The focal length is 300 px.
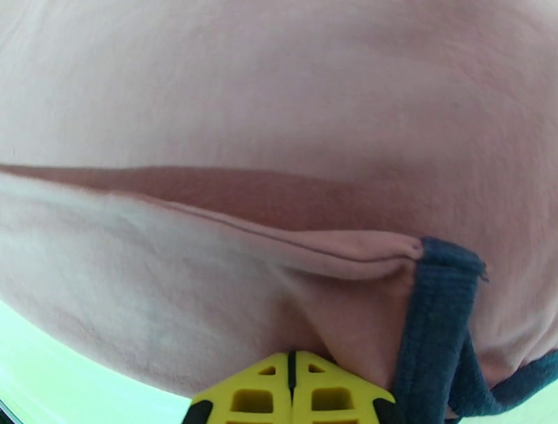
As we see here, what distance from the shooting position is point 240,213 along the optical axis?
0.279 ft

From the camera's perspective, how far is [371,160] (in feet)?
0.264

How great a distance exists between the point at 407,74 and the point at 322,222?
53 millimetres

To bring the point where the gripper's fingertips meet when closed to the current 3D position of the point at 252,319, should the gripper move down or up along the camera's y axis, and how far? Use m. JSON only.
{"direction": "up", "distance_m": 0.018}

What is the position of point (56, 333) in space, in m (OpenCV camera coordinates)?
(-0.115, 0.056, 0.098)

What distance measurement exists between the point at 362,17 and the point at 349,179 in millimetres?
54

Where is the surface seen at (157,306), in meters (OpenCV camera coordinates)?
(-0.045, 0.030, 0.091)

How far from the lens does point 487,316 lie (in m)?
0.082

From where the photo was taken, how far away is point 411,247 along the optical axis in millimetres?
77

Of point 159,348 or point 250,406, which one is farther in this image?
point 159,348

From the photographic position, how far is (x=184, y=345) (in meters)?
0.092

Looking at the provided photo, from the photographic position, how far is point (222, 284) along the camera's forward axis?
0.289 ft

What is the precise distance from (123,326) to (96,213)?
1.75 inches

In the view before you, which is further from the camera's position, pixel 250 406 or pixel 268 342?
pixel 268 342

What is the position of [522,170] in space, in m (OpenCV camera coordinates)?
(0.083, -0.017, 0.076)

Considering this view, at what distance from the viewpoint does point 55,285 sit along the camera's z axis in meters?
0.096

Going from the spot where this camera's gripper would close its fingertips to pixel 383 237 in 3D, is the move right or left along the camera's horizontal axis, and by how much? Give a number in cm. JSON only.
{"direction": "right", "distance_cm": 2.4}

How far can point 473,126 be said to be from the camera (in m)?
0.076

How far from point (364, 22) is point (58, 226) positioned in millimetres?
137

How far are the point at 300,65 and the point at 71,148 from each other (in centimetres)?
9.1

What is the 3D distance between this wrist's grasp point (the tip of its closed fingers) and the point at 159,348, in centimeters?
5.0

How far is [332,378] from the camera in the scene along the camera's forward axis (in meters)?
0.071

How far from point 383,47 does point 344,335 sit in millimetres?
88

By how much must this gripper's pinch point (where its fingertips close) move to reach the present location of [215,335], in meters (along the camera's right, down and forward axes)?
(-0.027, -0.010, 0.000)
